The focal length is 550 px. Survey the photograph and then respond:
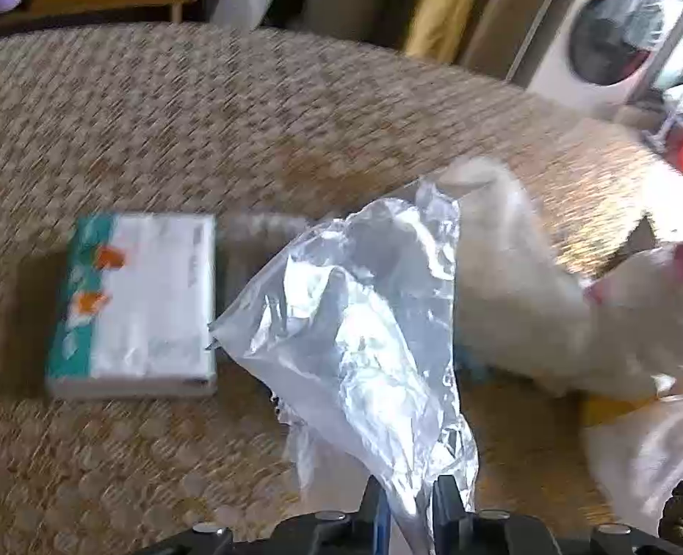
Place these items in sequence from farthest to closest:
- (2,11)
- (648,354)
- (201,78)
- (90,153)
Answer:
(2,11)
(201,78)
(90,153)
(648,354)

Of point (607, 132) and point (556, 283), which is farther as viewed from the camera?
point (607, 132)

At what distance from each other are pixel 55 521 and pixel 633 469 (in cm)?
28.6

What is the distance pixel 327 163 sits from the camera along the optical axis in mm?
423

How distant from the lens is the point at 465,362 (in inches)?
11.99

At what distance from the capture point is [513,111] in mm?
593

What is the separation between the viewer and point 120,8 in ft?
4.469

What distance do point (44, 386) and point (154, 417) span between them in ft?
0.201

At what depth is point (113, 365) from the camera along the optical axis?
238mm

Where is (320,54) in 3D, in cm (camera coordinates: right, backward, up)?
(-2.8, -56.5, 24.3)

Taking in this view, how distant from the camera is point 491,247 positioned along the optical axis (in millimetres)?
317

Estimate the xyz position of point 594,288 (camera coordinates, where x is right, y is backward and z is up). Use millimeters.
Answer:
(175, -355, -5)

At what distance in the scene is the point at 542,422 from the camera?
0.296m

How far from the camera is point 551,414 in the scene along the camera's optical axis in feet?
0.991

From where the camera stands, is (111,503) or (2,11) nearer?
(111,503)

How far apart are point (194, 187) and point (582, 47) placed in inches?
68.55

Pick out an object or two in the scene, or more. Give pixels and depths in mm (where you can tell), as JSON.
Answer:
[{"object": "white tissue pack", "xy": [137, 310], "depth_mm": 261}, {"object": "clear plastic bag", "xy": [365, 339]}]

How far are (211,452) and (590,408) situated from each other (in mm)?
214
